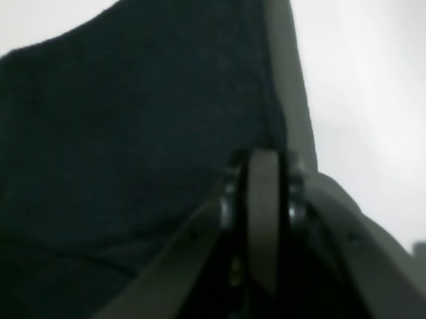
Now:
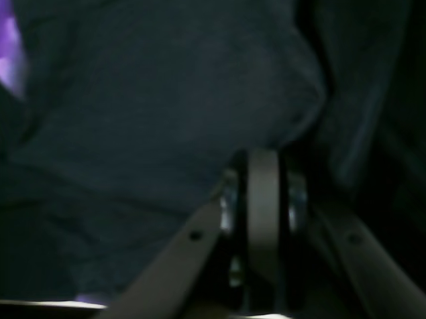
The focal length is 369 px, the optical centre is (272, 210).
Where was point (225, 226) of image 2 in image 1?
on the gripper
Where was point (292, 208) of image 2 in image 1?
on the gripper
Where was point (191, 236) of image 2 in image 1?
on the gripper
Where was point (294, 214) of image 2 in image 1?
on the gripper
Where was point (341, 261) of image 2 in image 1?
on the gripper
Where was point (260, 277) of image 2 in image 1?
on the gripper
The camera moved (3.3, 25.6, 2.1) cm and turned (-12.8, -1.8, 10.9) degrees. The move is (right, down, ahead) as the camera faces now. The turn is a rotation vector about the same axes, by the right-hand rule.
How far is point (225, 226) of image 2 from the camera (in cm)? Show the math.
Same point in image 1: it moves with the camera, so can't triangulate
Estimated depth ≈ 8.9 cm
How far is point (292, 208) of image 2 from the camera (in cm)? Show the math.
Same point in image 1: it moves with the camera, so can't triangulate
Estimated depth ≈ 9.5 cm
